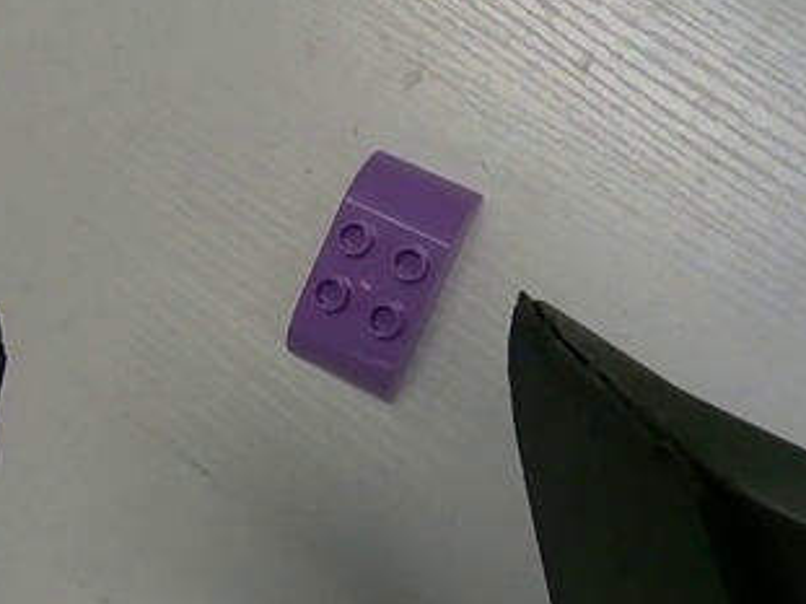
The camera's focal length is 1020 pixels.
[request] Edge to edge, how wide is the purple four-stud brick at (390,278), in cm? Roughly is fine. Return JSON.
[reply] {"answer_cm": 3}
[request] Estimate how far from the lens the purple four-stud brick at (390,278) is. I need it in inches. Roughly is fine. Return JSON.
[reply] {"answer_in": 10}
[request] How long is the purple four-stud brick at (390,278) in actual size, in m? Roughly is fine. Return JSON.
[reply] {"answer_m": 0.06}
